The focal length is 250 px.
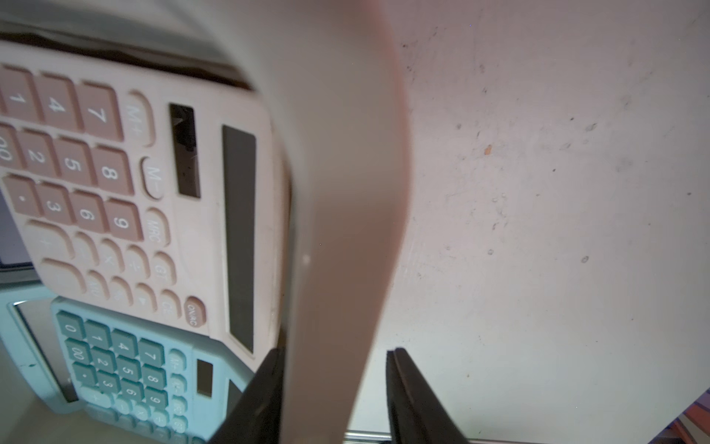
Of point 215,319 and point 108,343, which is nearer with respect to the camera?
point 215,319

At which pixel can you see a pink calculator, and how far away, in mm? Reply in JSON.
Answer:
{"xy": [114, 185], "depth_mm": 114}

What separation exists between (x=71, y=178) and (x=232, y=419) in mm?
130

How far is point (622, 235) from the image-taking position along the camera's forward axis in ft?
0.635

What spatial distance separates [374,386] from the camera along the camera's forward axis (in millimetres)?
268

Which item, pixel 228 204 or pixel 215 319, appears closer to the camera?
pixel 228 204

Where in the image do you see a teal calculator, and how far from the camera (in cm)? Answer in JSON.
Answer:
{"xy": [126, 368], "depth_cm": 16.6}

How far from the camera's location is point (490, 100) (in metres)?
0.156

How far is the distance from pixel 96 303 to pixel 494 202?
10.41 inches

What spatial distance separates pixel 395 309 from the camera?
22.5 cm

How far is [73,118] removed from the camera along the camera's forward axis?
0.106 meters

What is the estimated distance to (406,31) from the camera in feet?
0.466

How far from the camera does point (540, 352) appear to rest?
0.811ft

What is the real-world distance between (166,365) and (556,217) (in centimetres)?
29.2

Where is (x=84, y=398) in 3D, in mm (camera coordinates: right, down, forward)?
(-189, 121, 182)

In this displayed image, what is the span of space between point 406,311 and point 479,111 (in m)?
0.159

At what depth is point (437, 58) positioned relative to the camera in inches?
5.79

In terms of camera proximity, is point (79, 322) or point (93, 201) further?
point (79, 322)

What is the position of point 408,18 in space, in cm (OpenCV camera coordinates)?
(3.7, -10.7, 13.9)
